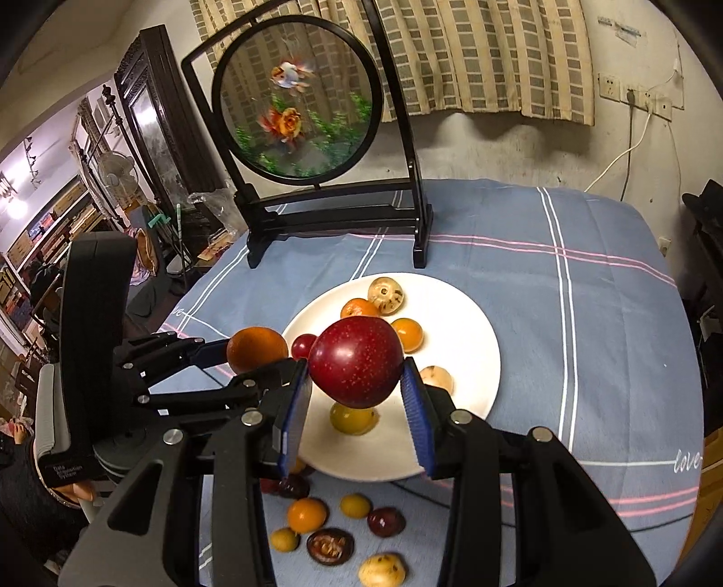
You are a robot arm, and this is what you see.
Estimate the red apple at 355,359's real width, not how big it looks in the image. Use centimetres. 3.6
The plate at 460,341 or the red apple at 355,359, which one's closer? red apple
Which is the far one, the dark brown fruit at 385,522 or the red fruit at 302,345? red fruit
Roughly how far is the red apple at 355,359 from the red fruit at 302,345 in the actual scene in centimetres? 22.0
